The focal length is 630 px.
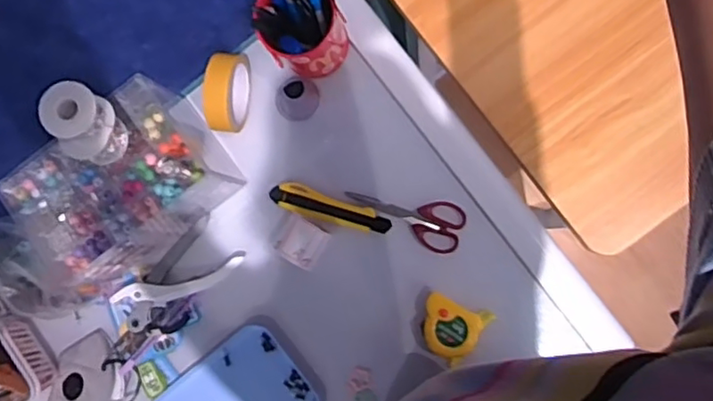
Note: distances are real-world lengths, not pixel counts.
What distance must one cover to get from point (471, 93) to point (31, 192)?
0.534 m

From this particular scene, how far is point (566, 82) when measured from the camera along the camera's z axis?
76.6cm

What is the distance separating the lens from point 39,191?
0.717 meters

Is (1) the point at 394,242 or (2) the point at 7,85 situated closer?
(2) the point at 7,85

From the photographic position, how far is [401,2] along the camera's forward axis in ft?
2.648

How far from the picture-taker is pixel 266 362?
79.5cm

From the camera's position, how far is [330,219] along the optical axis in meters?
0.799

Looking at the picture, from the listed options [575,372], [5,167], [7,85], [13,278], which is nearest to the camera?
[575,372]

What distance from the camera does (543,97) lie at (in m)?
0.778

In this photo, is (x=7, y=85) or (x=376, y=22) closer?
(x=7, y=85)

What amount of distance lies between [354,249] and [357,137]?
0.475 feet

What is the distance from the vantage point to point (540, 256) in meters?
0.773

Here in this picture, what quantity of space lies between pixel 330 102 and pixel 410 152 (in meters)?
0.124

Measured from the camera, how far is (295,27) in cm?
76.3

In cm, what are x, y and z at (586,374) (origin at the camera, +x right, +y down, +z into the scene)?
(10.5, 7.9, 28.5)

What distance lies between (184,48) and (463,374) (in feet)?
1.688

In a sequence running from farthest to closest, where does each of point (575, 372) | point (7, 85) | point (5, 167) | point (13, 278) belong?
point (13, 278), point (5, 167), point (7, 85), point (575, 372)

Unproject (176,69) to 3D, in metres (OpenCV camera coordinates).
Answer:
(-0.213, -0.155, 0.744)

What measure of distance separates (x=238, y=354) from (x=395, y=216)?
10.46 inches

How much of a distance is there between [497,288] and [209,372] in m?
0.378

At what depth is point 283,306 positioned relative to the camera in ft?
2.634

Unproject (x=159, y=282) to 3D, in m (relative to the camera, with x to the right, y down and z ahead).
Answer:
(-0.247, 0.103, 0.788)
